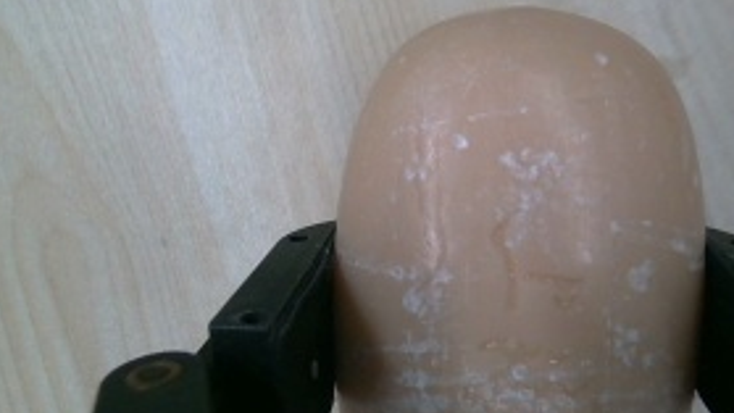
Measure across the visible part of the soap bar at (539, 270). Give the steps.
Real size ≈ 4.9 cm
Edges: (338, 270), (701, 270)
Apparent size = 701 − 338 = 363 px
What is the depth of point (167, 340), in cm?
13.0
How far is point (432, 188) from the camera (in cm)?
7.0
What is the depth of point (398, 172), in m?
0.07
